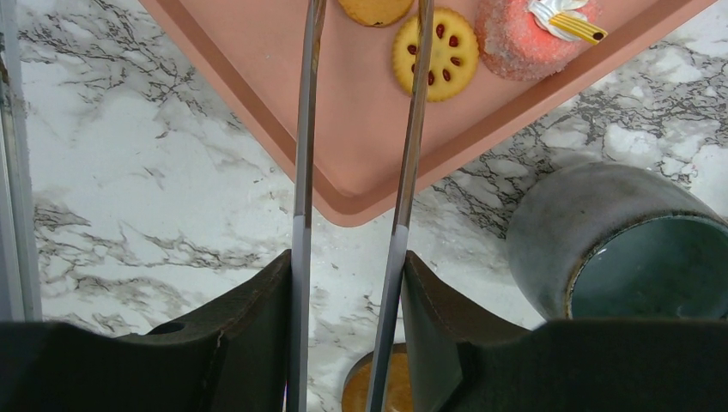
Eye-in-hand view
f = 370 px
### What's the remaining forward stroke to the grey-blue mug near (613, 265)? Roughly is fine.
I'd say 4 cm.

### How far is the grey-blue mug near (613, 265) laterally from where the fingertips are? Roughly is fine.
Just about 16 cm right.

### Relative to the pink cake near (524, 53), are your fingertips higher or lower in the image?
The fingertips are lower in the image.

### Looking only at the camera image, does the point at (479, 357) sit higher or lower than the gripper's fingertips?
In the camera image, the point at (479, 357) appears lower than the gripper's fingertips.

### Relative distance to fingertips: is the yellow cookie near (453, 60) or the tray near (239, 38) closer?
closer: the yellow cookie

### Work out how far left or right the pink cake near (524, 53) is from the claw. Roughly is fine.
I'd say 8 cm right.

